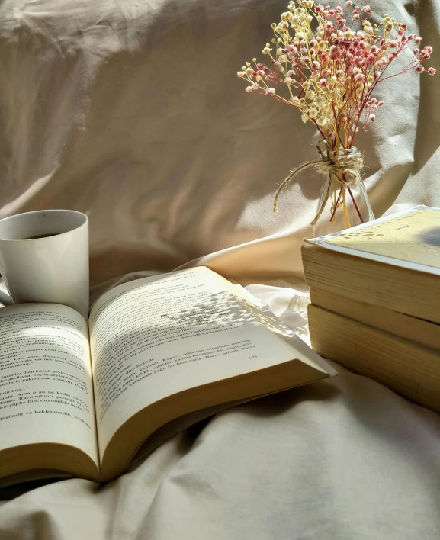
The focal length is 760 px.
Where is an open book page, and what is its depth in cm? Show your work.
Position in the image: (174, 342)
Edge pixels: (94, 368), (263, 315)
Span in the image = sqrt((263 - 94)**2 + (368 - 315)**2) = 177 px
Real span ~ 14.4 cm
Distance from the camera = focal length * real span / span in the image = 760 * 14.4 / 177 = 61.8 cm
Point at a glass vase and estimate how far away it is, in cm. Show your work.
Position in the image: (342, 201)
Edge pixels: (331, 233), (356, 149)
Span in the image = sqrt((356 - 331)**2 + (233 - 149)**2) = 88 px
Real span ~ 8.0 cm
Distance from the camera = focal length * real span / span in the image = 760 * 8.0 / 88 = 69.1 cm
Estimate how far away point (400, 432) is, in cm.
54.0
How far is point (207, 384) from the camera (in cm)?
55.7
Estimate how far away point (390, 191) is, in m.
0.80
